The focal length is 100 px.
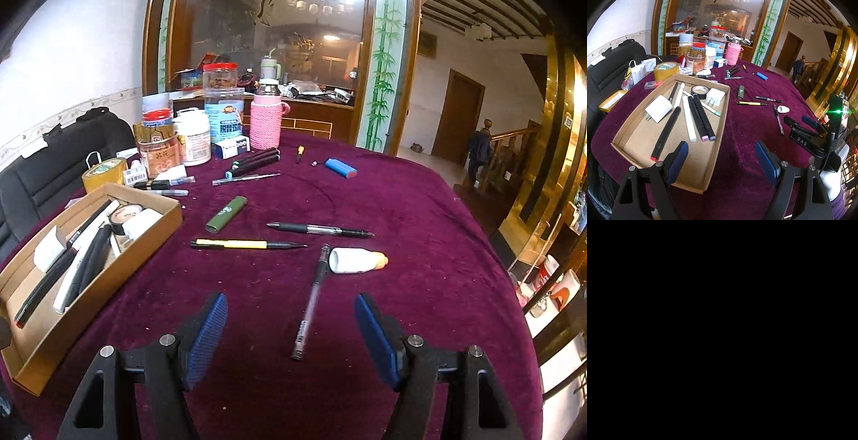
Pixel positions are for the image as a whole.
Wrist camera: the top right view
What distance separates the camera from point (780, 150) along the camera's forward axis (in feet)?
0.776

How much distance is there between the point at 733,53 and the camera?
20.85 inches

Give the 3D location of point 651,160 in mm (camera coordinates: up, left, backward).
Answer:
(-92, 137, -152)

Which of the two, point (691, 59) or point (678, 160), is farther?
point (691, 59)

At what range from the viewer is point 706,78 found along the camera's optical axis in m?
0.413

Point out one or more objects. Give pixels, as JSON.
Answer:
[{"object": "cardboard box", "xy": [721, 121]}]

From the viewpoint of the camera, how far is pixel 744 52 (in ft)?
3.733

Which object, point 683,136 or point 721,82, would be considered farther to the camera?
point 721,82

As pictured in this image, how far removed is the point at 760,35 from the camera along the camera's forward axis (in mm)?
1041

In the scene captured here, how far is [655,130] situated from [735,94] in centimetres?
28.6

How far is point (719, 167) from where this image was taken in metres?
0.182

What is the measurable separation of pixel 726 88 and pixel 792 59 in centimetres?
538.6

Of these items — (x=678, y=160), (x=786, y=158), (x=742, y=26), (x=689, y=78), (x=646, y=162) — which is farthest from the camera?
(x=742, y=26)

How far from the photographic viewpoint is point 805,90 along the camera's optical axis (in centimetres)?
233.5

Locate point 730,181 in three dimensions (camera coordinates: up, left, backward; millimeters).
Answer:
(-128, -15, -165)

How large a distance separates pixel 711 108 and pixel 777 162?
0.769 feet

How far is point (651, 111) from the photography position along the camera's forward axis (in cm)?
19.9

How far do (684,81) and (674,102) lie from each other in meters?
0.102
